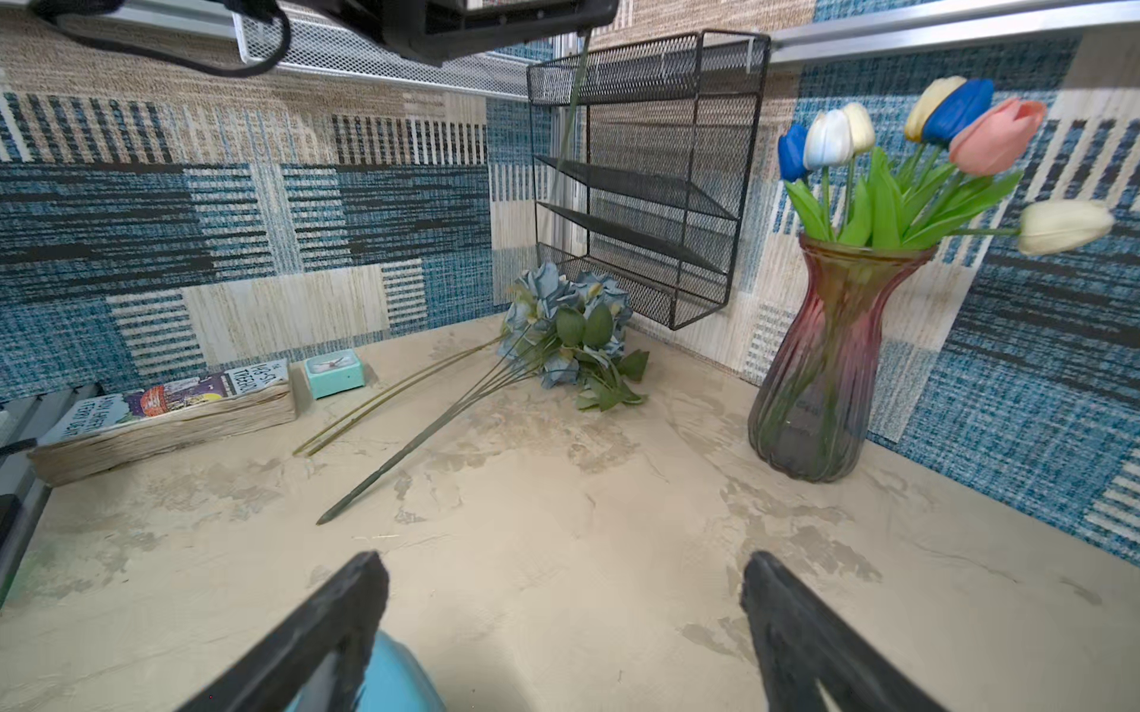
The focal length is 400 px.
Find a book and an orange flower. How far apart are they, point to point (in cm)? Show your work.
Book: at (116, 428), depth ≈ 38.0 cm
Orange flower: at (991, 142), depth ≈ 24.2 cm
Difference across the image ≈ 70.9 cm
Depth difference = 38.0 - 24.2 = 13.8 cm
Straight-line distance = √(difference across the image² + depth difference²) = √(70.9² + 13.8²) = 72.2 cm
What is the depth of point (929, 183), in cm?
30.3
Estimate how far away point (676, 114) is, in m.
0.585
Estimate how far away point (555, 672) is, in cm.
24.9
